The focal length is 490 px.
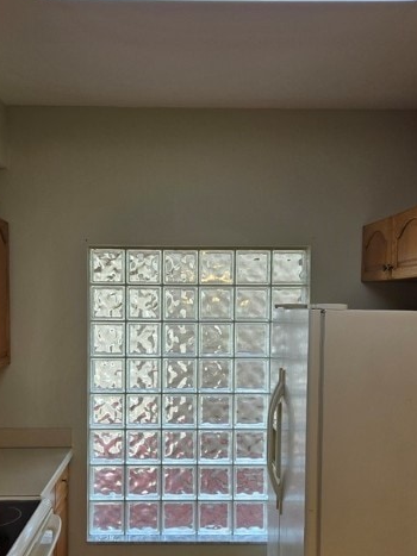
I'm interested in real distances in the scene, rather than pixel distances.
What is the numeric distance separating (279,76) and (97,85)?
0.84m

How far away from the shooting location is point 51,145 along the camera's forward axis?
2.61 metres

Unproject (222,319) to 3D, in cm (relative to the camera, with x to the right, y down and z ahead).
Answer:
(7, 23, 267)

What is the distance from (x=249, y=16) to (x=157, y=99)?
2.69ft

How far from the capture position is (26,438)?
2482mm

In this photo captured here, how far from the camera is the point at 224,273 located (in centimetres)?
269

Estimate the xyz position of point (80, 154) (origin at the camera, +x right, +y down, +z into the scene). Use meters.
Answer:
(-0.68, -0.65, 2.62)

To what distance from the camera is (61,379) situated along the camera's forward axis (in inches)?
99.8

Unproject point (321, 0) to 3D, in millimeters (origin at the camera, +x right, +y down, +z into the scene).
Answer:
(364, -904, 1745)

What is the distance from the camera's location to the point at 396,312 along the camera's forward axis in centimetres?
189

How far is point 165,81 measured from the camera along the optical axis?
2.34 m

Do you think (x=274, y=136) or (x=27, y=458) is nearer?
(x=27, y=458)

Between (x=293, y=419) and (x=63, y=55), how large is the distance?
5.85 feet

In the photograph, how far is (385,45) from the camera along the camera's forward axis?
2092 millimetres

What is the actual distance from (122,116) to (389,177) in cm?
146

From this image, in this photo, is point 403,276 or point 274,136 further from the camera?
point 274,136

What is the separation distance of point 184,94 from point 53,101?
2.23 ft

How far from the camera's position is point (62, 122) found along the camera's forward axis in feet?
8.61

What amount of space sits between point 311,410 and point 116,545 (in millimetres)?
1416

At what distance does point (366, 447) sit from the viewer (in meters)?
1.84
